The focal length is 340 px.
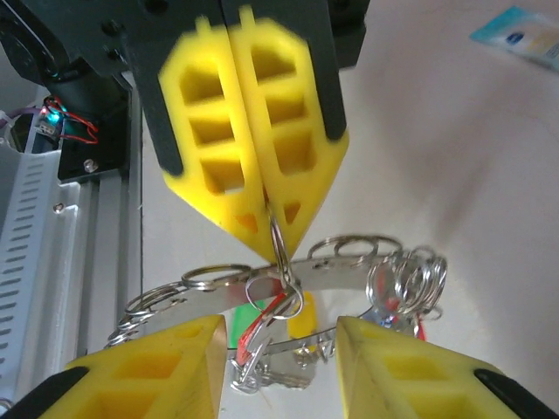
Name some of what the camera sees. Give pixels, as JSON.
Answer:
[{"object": "keys", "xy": [302, 314]}, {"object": "keyring", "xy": [340, 272]}]

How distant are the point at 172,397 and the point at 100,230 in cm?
29.8

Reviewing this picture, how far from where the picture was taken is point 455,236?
0.943 feet

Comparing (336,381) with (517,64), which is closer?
(336,381)

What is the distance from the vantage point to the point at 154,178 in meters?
0.343

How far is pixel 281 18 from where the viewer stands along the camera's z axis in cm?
8.7

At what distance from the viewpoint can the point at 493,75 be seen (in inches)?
15.39

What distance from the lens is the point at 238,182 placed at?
10.1cm

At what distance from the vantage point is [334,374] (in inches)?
9.33

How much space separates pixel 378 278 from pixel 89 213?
0.294 meters

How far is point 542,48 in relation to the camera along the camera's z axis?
1.278ft

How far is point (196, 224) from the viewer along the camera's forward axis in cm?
31.0

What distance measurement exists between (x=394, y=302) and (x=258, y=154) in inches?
3.01

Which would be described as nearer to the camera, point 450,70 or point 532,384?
point 532,384

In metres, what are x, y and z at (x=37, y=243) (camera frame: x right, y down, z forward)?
(-0.218, 0.031, 0.309)

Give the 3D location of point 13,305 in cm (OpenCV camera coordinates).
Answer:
(-21.7, 7.9, 27.9)

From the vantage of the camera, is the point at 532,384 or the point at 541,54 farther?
the point at 541,54

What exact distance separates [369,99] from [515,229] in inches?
7.74
